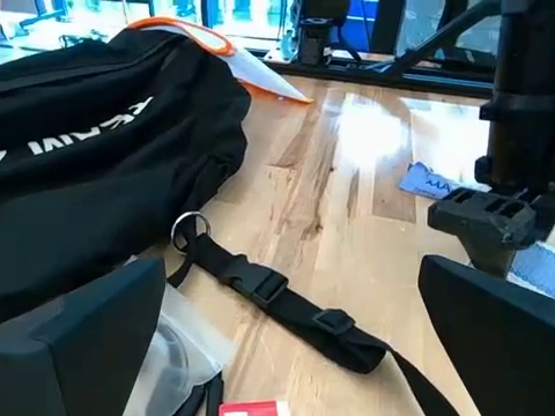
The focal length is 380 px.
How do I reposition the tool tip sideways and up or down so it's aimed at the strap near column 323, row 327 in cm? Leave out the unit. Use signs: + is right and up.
[+3.7, -10.6]
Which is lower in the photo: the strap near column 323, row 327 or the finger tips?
the strap near column 323, row 327
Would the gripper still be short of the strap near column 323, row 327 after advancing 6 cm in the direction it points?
yes
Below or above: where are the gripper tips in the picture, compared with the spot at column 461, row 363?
above
